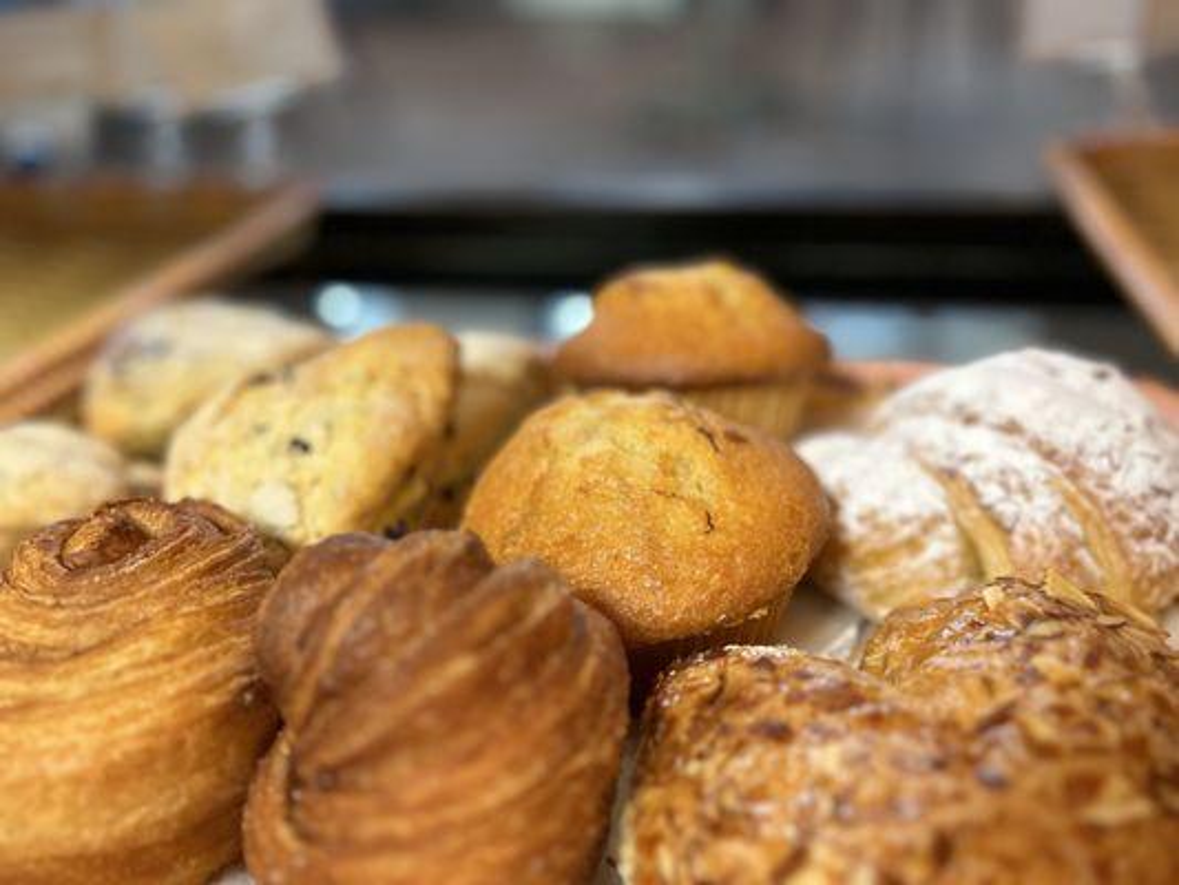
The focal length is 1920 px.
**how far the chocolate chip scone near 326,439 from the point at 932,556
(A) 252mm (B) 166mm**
B

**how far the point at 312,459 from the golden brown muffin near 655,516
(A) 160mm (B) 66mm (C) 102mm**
C

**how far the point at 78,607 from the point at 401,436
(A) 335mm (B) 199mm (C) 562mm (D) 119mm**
D

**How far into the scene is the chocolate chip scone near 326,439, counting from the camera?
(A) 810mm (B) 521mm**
B

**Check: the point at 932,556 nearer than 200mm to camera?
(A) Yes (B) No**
B

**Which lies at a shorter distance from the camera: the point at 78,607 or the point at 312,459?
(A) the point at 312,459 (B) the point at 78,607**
B

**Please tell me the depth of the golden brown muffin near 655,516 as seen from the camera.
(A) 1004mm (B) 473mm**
B

